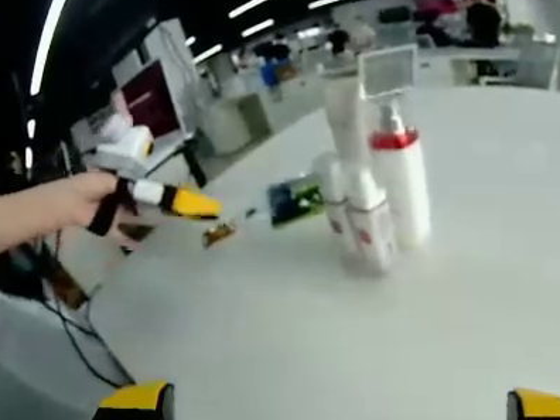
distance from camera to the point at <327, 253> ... 34.6 centimeters
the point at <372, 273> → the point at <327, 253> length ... 6.8 centimeters
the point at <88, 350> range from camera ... 38.9 centimeters
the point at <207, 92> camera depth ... 398.3 centimeters
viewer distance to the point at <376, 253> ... 26.7 centimeters
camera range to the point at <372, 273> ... 29.1 centimeters
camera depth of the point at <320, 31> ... 374.0 centimeters
